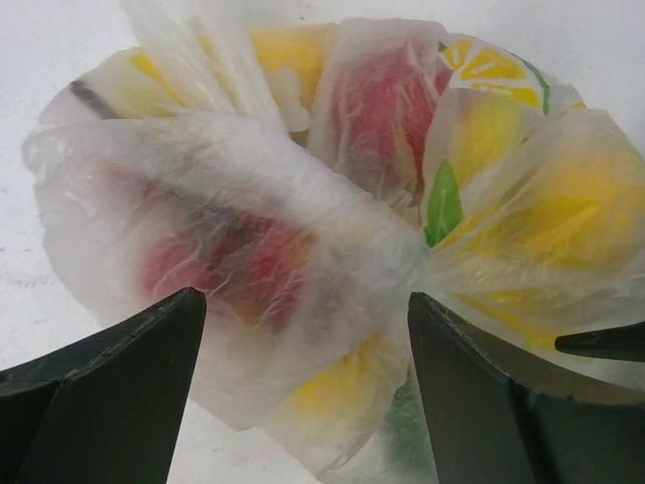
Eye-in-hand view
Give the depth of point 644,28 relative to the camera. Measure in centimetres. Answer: Roughly 27.2 centimetres.
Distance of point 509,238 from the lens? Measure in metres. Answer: About 0.174 metres.
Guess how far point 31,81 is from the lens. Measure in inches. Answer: 10.9 inches.
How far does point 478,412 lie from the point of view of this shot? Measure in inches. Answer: Looks like 3.2 inches.
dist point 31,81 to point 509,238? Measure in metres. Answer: The distance is about 0.299 metres.
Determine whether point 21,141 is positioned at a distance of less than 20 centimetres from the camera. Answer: no
